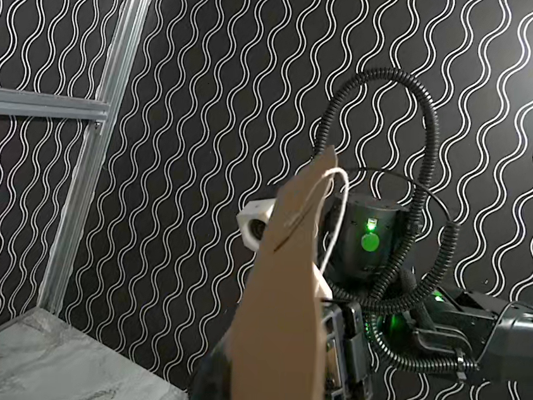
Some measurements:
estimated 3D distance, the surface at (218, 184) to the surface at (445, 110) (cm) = 41.1
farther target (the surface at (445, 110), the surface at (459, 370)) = surface at (445, 110)
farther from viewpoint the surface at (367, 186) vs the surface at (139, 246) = surface at (139, 246)
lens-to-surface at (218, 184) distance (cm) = 81.0
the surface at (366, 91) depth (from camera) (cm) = 71.8
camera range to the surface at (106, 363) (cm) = 79.3
